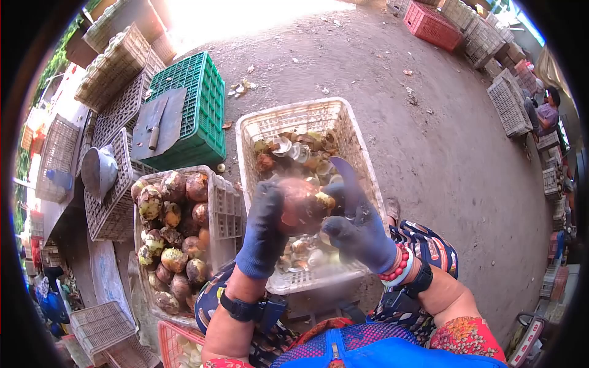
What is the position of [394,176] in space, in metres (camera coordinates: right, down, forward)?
(0.429, -0.093, 0.792)

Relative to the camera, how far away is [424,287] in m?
0.230

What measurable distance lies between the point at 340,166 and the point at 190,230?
526 millimetres

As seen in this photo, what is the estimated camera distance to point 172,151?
573 millimetres

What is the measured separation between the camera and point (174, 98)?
566 mm

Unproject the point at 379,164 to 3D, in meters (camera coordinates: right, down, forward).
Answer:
(0.361, -0.149, 0.806)

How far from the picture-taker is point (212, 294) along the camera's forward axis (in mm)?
308

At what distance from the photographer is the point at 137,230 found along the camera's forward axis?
48.4 centimetres

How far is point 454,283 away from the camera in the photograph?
0.213 m

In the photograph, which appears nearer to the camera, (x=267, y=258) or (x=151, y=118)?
(x=267, y=258)

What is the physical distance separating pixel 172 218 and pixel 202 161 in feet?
1.076

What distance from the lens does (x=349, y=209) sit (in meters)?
0.252

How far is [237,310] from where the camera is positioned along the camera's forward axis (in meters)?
0.236

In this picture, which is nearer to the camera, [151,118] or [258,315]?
[258,315]

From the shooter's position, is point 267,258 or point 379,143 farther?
point 379,143

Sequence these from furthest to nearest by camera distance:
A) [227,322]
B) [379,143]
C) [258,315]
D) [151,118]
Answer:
[379,143]
[151,118]
[258,315]
[227,322]

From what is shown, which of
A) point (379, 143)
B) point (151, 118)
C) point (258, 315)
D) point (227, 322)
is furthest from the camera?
point (379, 143)

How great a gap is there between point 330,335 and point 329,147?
651 millimetres

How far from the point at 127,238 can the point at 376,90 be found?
1.614 m

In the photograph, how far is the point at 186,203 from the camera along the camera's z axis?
50.0 cm

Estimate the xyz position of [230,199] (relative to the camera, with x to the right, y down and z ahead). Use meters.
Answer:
(-0.255, 0.010, 0.659)

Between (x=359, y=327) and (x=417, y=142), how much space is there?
0.922m

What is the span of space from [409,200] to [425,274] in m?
0.632
